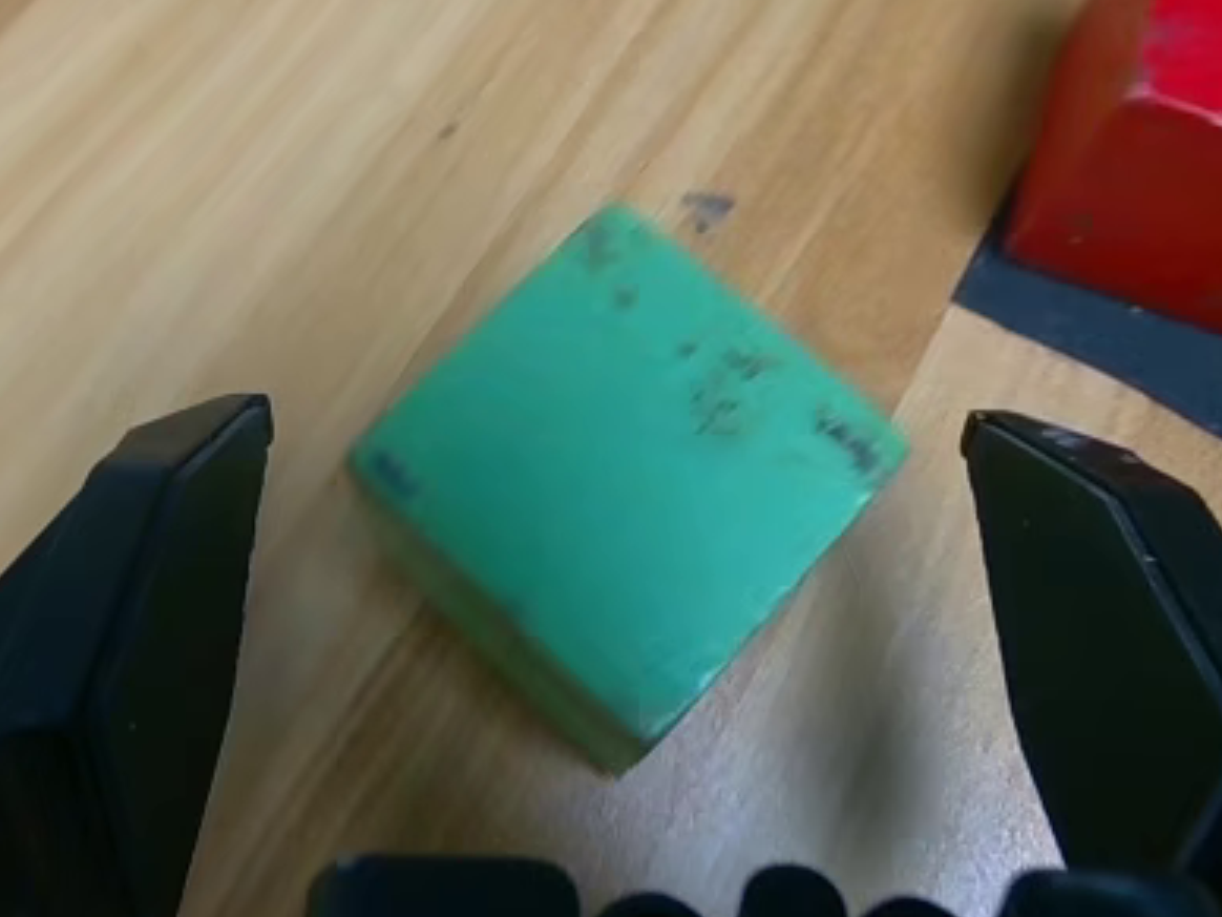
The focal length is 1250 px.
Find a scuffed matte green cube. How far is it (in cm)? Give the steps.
Location: (628, 474)
Opposite edges: (476, 325), (770, 619)
Apparent size = √((770 - 476)² + (619 - 325)²) = 416 px
Real size ≈ 4.0 cm
Depth = focal length × real size / apparent size = 1250 × 4.0 / 416 = 12.0 cm
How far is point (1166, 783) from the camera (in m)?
0.085
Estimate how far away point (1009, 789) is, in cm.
14.8
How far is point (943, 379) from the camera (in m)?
0.167
